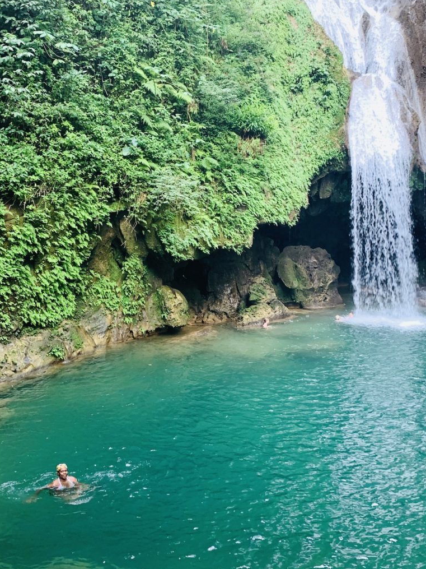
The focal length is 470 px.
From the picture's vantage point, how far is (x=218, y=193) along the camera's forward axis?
1719 cm

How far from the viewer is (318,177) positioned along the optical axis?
21.3 meters

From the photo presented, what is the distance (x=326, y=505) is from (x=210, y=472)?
1910 mm

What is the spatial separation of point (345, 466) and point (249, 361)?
5.97m

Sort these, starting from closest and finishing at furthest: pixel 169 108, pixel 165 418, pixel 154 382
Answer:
pixel 165 418, pixel 154 382, pixel 169 108

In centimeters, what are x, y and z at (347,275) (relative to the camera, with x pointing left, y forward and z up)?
(-813, 2822, 54)

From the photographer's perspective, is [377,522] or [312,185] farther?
[312,185]

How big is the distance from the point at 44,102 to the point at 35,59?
133 cm

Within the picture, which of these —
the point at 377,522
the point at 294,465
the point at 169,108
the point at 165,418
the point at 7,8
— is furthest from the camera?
the point at 169,108

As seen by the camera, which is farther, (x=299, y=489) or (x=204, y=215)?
(x=204, y=215)

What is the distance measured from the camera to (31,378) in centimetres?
1183

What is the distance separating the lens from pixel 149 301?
1590 centimetres

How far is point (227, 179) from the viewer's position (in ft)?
56.7

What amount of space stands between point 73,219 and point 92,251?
180 cm

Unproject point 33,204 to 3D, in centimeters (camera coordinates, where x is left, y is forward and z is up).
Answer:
(472, 1225, 209)

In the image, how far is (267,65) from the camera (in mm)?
21163

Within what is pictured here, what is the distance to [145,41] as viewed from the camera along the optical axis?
1746 centimetres

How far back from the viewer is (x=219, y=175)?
56.7 ft

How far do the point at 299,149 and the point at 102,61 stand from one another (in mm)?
9009

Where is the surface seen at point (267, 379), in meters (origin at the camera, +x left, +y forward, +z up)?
(-1.38, 11.88, -2.42)

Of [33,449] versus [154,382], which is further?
[154,382]

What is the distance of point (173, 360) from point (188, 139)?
27.4 feet

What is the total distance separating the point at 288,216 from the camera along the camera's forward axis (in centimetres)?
1899
